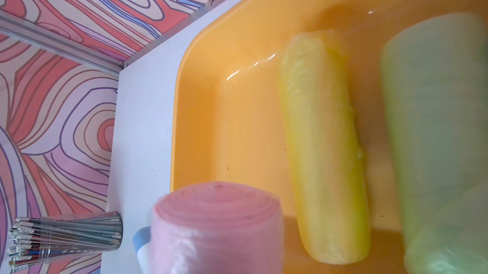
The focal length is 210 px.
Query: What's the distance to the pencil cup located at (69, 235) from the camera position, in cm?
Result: Approximately 42.8 cm.
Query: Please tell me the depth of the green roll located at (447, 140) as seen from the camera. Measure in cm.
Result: Approximately 11.4 cm.
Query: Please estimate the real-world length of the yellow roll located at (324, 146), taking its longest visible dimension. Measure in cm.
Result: Approximately 16.6 cm.
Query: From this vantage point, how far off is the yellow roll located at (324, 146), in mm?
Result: Approximately 161 mm.
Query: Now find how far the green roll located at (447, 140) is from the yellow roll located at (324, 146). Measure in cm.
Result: Approximately 6.3 cm.
